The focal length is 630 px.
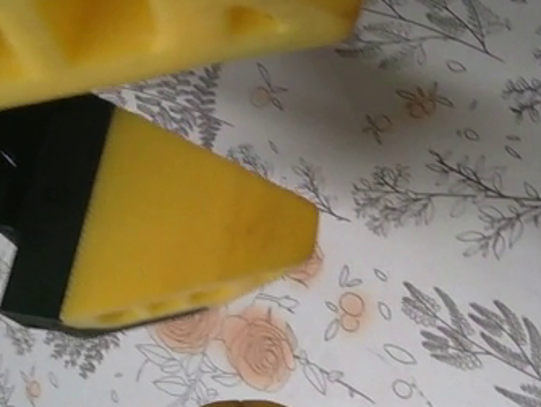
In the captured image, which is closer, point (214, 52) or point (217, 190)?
point (214, 52)

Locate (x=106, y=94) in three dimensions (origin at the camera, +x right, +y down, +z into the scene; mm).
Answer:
(-77, -51, 292)

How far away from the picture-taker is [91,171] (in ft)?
0.513

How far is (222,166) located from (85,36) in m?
0.096

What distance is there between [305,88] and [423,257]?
76 mm

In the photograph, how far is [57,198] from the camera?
0.155 metres

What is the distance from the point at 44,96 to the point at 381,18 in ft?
0.602

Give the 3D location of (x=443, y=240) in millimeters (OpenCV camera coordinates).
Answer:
(56, 12, 211)

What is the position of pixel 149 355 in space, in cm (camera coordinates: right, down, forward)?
(-5.2, 6.5, 26.9)

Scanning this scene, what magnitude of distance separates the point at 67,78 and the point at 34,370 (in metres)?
0.278

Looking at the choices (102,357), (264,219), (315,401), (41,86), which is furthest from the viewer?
(102,357)

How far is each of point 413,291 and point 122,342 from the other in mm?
133

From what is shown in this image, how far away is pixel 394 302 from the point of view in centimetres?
21.8

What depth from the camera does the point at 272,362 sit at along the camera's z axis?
239mm

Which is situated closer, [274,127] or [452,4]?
[452,4]

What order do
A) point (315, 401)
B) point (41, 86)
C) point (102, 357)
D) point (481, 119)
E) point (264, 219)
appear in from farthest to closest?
point (102, 357) → point (315, 401) → point (481, 119) → point (264, 219) → point (41, 86)

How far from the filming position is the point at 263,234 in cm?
15.0

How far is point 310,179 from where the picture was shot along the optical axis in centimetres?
23.7

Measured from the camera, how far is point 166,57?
0.062m

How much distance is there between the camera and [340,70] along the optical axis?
233mm

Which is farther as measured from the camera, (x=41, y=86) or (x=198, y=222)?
(x=198, y=222)

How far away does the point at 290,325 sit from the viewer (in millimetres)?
236

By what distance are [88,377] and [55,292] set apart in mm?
153
